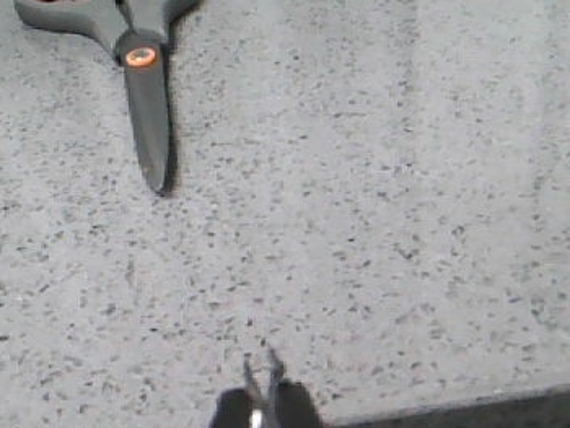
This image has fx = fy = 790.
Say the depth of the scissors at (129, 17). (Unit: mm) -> about 325 mm
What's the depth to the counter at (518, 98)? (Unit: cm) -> about 25.7 cm
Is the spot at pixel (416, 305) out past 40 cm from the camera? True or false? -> false
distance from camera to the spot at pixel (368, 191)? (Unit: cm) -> about 22.6 cm
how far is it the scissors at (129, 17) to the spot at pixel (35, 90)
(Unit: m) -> about 0.053 m
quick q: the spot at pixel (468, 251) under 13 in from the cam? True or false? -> true
